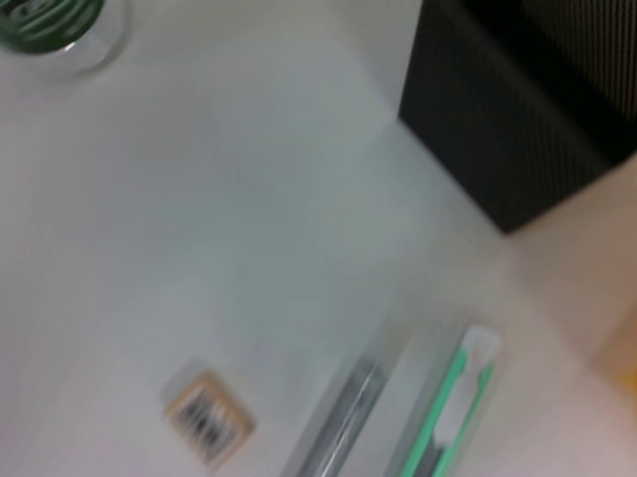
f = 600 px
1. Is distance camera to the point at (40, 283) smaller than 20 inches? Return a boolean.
True
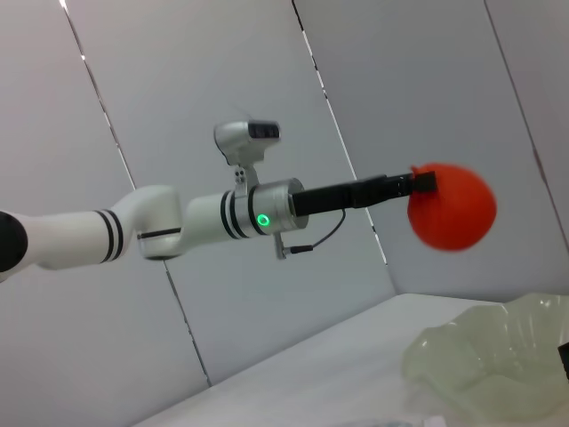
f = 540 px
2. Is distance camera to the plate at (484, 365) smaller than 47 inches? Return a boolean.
True
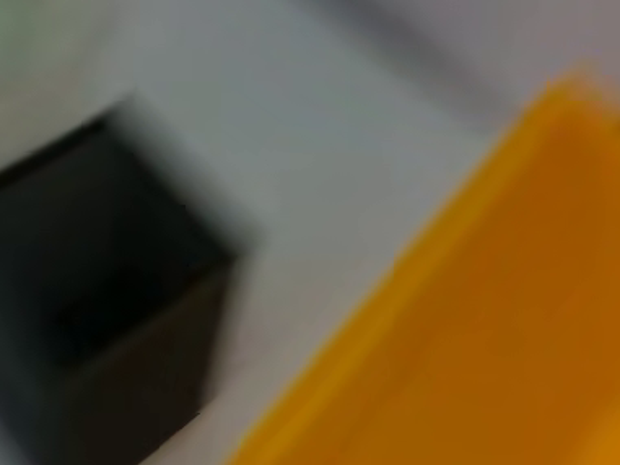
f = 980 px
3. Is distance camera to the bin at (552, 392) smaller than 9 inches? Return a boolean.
False
